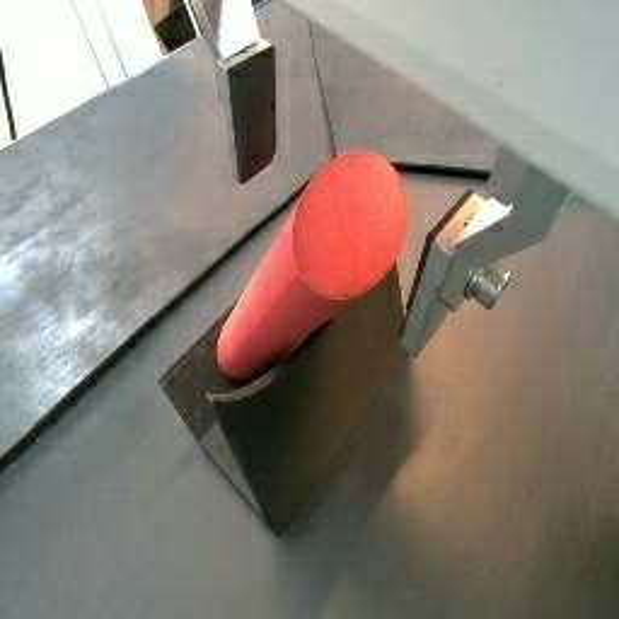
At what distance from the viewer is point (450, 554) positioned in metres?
0.160

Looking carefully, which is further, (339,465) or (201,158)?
(201,158)

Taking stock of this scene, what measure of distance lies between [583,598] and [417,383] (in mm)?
104

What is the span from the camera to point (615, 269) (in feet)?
0.746

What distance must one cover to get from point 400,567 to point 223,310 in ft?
0.755

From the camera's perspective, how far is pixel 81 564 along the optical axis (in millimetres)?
218

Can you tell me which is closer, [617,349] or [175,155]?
[617,349]

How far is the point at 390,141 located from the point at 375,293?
25.2cm

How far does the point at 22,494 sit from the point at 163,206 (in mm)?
228

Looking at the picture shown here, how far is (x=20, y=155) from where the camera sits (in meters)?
0.371

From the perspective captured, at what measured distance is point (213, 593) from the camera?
18.2cm

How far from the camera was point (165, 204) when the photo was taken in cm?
39.8

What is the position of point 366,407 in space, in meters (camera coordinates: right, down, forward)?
(0.038, 0.042, 0.223)

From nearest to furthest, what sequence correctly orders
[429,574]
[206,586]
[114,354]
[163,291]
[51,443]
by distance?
[429,574] → [206,586] → [51,443] → [114,354] → [163,291]

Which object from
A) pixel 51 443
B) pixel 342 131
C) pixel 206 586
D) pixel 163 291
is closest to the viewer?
pixel 206 586

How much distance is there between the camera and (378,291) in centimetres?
21.0

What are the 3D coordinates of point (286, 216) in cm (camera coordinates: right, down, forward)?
(-1.8, -8.1, 42.7)

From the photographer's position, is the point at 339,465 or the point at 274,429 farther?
the point at 339,465

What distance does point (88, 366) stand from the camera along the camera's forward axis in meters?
0.332

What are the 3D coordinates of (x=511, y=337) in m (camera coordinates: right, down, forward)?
(0.123, 0.011, 0.221)

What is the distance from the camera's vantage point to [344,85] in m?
0.476

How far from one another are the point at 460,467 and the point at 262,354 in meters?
0.105

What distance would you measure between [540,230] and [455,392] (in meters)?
0.134
